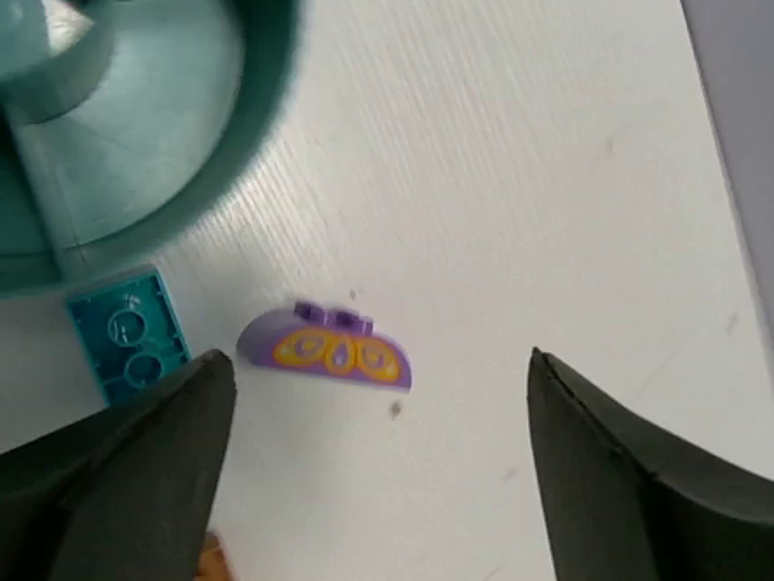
Question: In the frame, which way do you look from the purple half-round lego at column 326, row 348 to find the bowl at column 224, row 175: down or up? Answer in JSON.
Answer: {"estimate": "up"}

Question: Does the purple half-round lego at column 326, row 348 have to move farther from or closer to the camera to get to the bowl at column 224, row 175? Answer in JSON.
Answer: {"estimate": "closer"}

Question: Judging by the photo, is the purple half-round lego at column 326, row 348 left of the gripper fingertips or right of them? Answer in JSON.
Answer: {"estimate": "left"}

Question: hey, quick one: which side does the bowl at column 224, row 175 need to scoot toward to be centred horizontally in the picture? Answer in JSON.
Answer: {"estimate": "right"}

